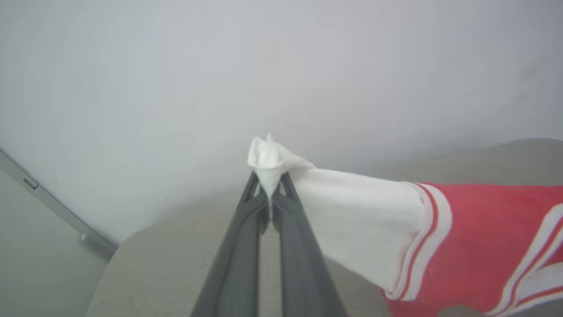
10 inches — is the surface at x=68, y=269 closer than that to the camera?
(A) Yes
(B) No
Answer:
(B)
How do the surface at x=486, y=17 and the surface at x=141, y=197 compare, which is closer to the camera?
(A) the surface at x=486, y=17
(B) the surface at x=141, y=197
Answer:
(A)
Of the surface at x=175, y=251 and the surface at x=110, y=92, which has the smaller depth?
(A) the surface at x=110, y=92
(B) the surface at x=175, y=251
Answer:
(B)
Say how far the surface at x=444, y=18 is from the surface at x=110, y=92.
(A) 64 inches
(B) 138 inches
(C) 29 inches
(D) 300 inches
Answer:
(C)
